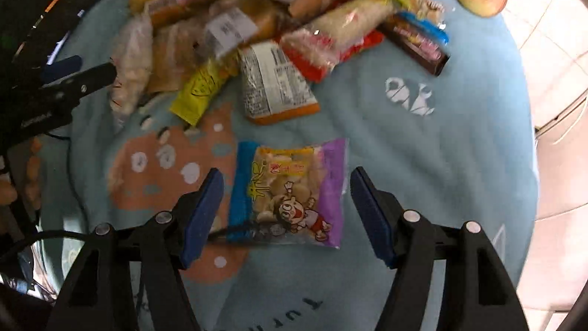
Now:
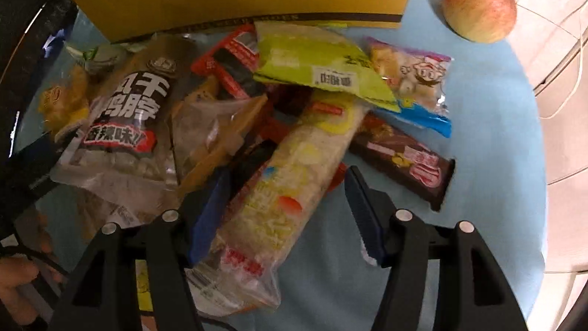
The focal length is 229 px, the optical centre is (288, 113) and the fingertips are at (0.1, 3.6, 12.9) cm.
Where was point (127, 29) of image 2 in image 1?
out of view
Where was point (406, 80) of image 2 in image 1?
[421, 8]
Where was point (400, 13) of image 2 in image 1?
out of view
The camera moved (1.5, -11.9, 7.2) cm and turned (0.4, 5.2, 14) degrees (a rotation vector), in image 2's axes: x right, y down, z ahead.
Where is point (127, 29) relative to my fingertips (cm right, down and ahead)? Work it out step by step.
In image 1: out of view, so can't triangulate
Estimated depth ≈ 19.0 cm
Right of the camera ≈ -17.3 cm
Down from the camera ≈ -9.0 cm
Offset = (right, down, depth) - fingertips = (-17.3, -9.0, 19.0) - (0.1, 3.6, 12.9) = (-17.4, -12.6, 6.1) cm
Would the fingertips close on that exact spot? no
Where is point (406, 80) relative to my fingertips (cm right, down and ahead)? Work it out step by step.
In image 1: (421, 8)
Lens distortion: too large to triangulate
Estimated depth ≈ 13.4 cm
Right of the camera ≈ 7.7 cm
Down from the camera ≈ -2.2 cm
Offset = (right, down, depth) - fingertips = (7.7, -2.2, 13.4) - (0.1, 3.6, 12.9) = (7.6, -5.8, 0.5) cm
Would the fingertips close on that exact spot? no
